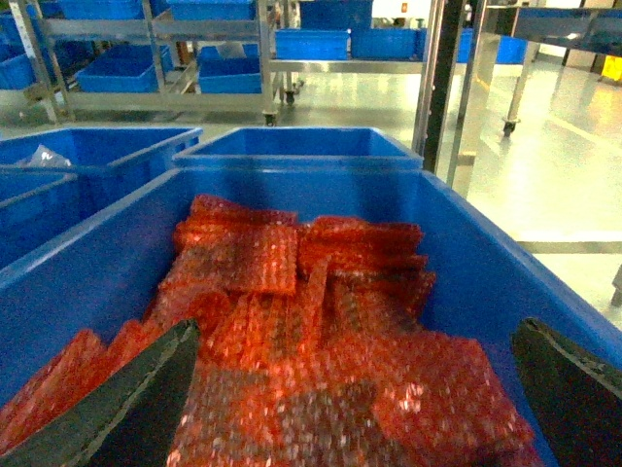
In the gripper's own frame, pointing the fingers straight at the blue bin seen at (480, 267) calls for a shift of 12.3 centimeters right and 11.0 centimeters down.
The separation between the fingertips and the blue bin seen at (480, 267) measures 25.6 centimeters.
